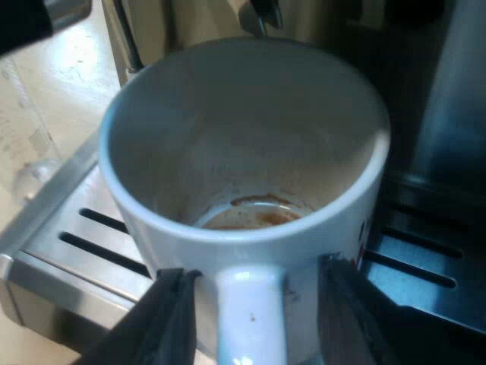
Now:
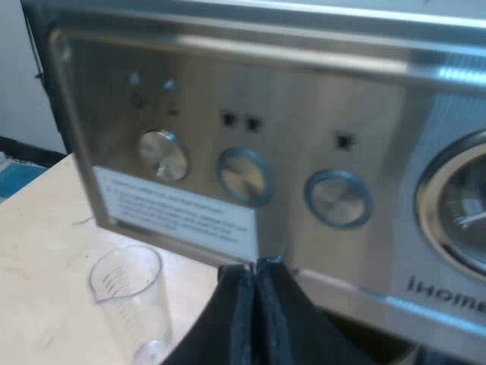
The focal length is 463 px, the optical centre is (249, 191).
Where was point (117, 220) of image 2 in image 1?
out of view
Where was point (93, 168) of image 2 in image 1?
out of view
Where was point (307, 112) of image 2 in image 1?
out of view
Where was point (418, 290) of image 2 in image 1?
out of view
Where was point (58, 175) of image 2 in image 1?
out of view
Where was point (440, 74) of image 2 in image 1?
out of view
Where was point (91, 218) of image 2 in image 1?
out of view
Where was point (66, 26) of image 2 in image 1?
out of view
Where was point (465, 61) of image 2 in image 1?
out of view
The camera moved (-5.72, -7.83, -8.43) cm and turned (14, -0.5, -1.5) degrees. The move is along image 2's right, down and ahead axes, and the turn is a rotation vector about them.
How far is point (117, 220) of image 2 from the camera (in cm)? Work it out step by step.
Same point in image 1: out of view, so can't triangulate
Depth ~ 19.3 cm
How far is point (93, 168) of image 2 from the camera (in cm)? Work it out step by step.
Same point in image 1: out of view, so can't triangulate
Depth ~ 18.0 cm
